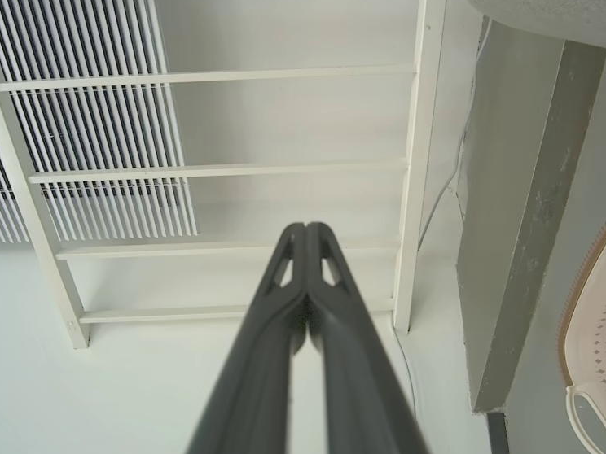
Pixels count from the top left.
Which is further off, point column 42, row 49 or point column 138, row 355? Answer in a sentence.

Of point column 42, row 49 and point column 138, row 355, the camera is farther from point column 138, row 355.

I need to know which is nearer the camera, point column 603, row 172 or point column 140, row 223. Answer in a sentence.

Between point column 603, row 172 and point column 140, row 223, the one closer to the camera is point column 603, row 172.

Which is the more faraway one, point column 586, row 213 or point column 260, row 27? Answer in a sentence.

Between point column 586, row 213 and point column 260, row 27, the greater distance from the camera belongs to point column 260, row 27.

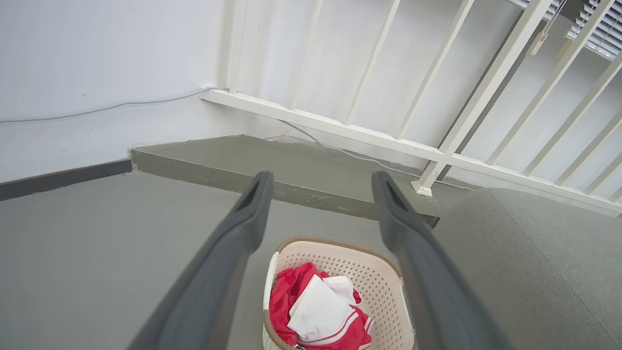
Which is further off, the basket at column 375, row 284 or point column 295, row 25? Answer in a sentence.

Of the basket at column 375, row 284 and point column 295, row 25, the camera is farther from point column 295, row 25.

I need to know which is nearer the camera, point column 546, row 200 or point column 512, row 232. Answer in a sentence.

Between point column 546, row 200 and point column 512, row 232, the one closer to the camera is point column 512, row 232.

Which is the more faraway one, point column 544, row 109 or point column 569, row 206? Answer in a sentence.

Between point column 544, row 109 and point column 569, row 206, the greater distance from the camera belongs to point column 544, row 109.

